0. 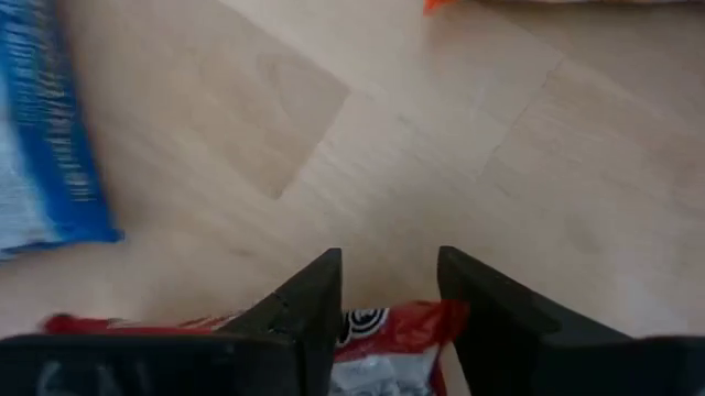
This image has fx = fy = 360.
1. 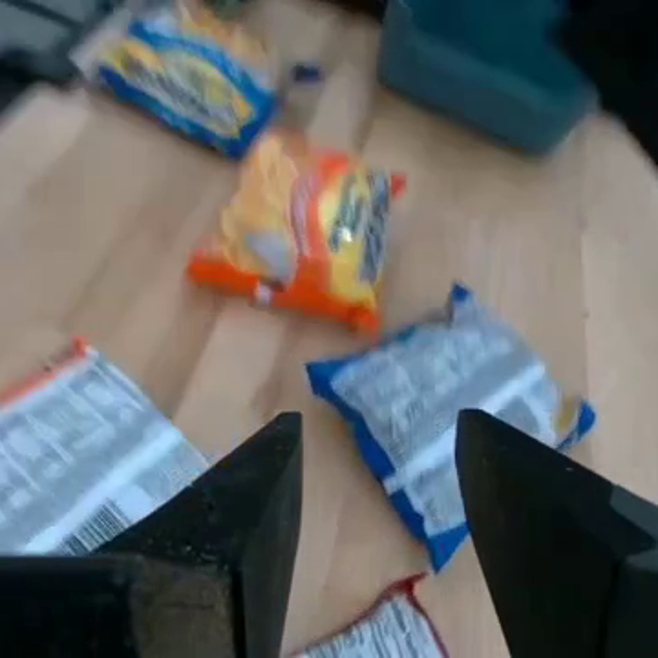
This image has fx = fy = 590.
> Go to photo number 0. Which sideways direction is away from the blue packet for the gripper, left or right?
right
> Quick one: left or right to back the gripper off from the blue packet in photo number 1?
right
